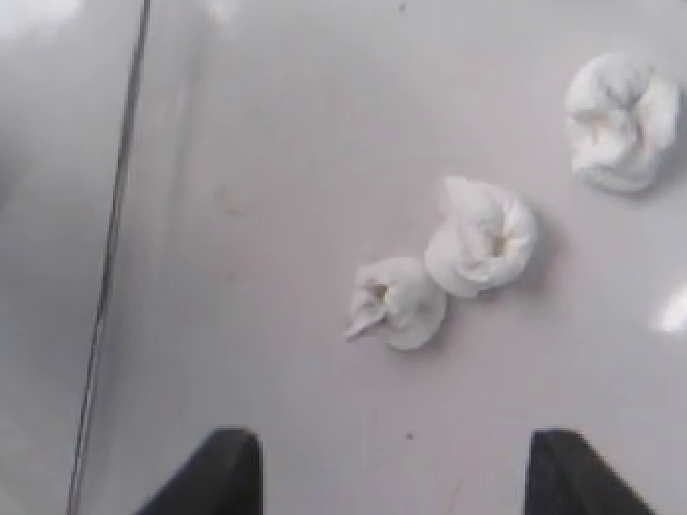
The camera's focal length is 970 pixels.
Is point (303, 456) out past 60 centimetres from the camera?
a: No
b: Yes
a
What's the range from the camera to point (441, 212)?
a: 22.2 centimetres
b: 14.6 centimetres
a
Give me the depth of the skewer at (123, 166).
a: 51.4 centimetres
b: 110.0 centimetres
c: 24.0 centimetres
c
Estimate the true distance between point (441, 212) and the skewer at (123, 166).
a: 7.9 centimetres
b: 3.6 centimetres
a
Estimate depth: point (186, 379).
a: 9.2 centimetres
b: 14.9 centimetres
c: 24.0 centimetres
c
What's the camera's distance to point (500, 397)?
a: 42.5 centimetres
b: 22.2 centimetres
b
